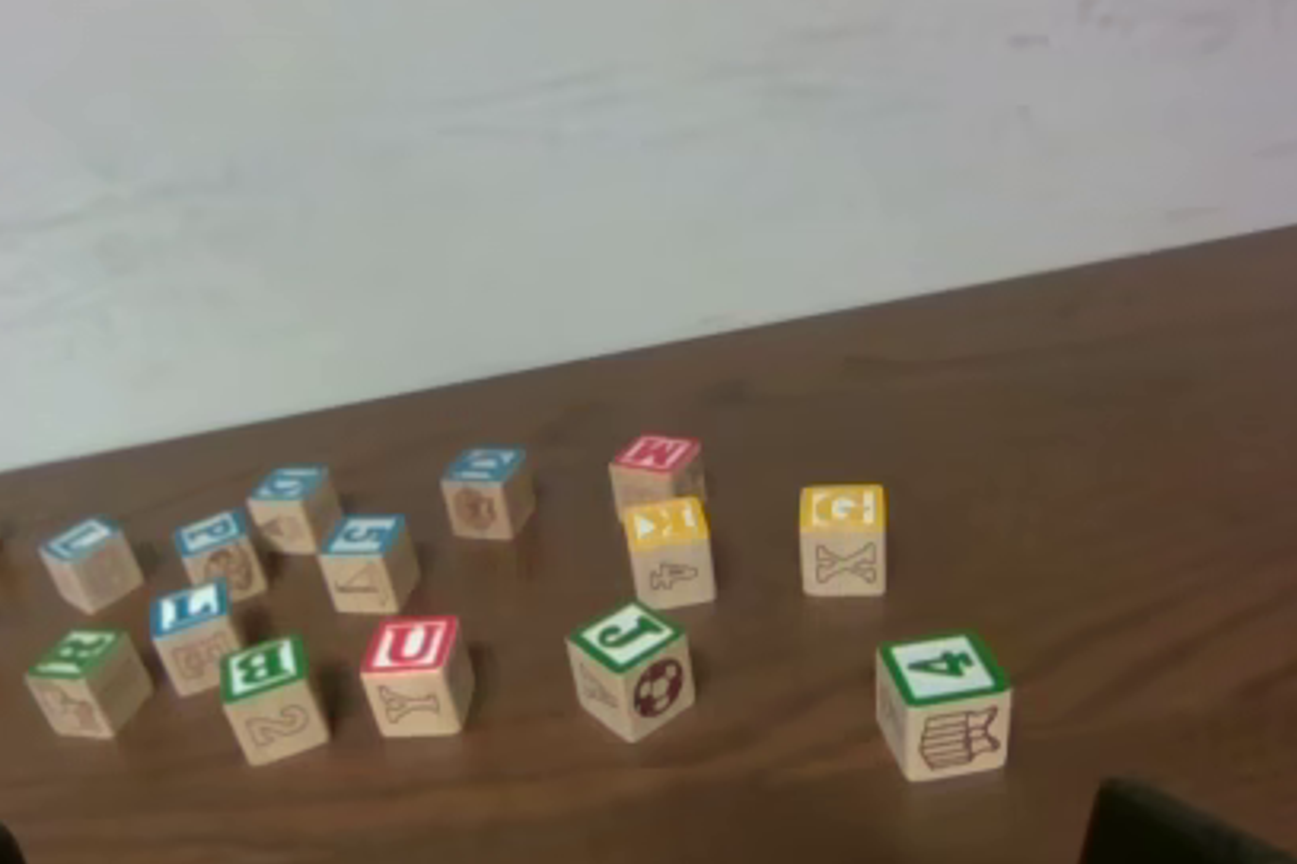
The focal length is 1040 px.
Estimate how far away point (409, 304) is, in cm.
60.4
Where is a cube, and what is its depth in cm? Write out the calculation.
Position in the image: (944, 690)
Opposite edges: (935, 640), (955, 772)
Size in pixels = sqrt((955 - 935)^2 + (772 - 640)^2) = 134 px
True size ≈ 3.9 cm
Depth = focal length * true size / size in pixels = 1040 * 3.9 / 134 = 30.3 cm
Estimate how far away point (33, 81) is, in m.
0.54
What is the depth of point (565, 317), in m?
0.61
